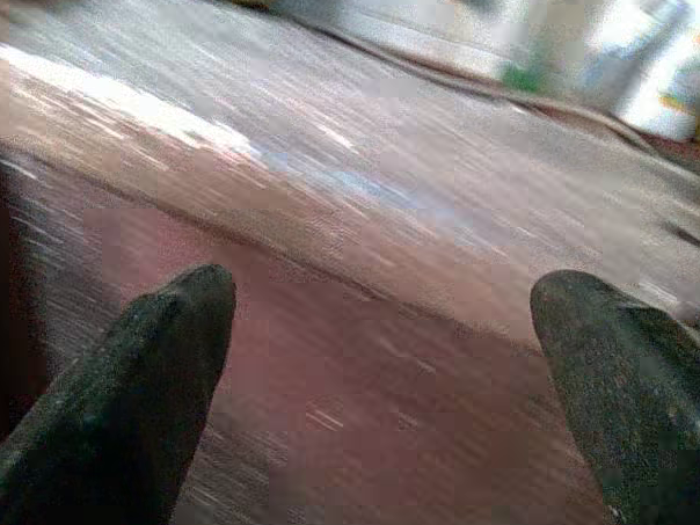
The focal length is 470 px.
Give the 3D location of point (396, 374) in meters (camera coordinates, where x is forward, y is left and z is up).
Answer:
(0.301, -0.030, -0.072)

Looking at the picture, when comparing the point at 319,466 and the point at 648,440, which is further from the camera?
the point at 319,466

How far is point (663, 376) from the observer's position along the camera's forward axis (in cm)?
6.4

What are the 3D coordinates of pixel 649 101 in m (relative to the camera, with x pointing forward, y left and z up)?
(0.646, -0.413, 0.222)

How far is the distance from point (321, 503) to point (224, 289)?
1.080 feet

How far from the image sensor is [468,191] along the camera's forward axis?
0.257 m

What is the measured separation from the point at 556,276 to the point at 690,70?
0.697 meters

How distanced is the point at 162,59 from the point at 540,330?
306 mm

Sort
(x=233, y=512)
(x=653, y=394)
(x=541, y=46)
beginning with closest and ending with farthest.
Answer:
(x=653, y=394)
(x=233, y=512)
(x=541, y=46)

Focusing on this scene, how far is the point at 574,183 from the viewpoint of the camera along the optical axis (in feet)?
0.948

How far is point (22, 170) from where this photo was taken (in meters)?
0.323

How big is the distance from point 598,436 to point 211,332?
7.0 cm

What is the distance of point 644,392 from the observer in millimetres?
67

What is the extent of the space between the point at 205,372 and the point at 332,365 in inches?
9.23

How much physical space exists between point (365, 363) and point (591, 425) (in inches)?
8.97

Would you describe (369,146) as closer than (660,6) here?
Yes

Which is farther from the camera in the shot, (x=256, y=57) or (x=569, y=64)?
(x=569, y=64)

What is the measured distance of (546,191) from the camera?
272 millimetres

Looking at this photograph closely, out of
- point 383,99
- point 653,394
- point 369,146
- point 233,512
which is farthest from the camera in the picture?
point 233,512

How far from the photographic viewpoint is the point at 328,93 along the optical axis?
0.314 m

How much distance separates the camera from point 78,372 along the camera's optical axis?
0.062m

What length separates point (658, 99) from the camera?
638 millimetres

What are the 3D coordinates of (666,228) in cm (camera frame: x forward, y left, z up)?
(27.2, -18.3, 1.9)
